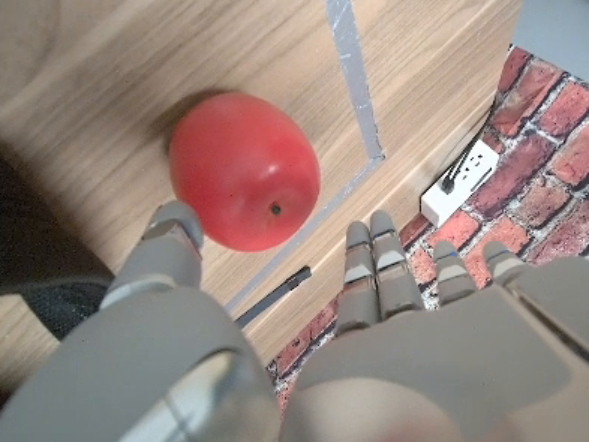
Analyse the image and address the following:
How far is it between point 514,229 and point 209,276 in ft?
1.56

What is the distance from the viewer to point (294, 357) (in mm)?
592

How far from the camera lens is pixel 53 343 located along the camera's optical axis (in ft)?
0.83

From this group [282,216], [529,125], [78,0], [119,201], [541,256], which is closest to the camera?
[78,0]

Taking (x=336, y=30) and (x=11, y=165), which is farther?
(x=336, y=30)

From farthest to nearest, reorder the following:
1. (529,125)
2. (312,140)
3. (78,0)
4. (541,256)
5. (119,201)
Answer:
(529,125) > (541,256) > (312,140) > (119,201) > (78,0)

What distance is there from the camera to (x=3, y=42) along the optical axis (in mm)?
139

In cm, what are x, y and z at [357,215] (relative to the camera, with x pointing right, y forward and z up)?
(8.4, 42.3, 0.7)

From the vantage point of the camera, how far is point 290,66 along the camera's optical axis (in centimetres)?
21.2

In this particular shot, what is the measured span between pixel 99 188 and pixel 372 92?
20.0 centimetres

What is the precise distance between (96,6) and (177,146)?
0.06 m

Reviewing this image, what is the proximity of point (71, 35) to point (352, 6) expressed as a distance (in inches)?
5.76

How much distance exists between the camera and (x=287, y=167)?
16.6cm

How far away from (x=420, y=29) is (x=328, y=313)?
448mm

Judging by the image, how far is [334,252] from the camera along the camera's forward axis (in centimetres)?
45.8

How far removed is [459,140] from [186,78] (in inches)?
16.64

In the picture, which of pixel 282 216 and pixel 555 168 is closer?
pixel 282 216

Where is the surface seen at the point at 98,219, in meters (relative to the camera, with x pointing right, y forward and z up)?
(-0.105, 0.209, 0.000)

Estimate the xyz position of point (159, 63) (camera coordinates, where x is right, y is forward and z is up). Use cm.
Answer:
(-5.9, 17.0, 6.6)

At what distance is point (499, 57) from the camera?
1.223ft

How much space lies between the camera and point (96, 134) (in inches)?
6.94

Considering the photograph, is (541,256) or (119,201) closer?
(119,201)

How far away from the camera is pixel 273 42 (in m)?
0.19
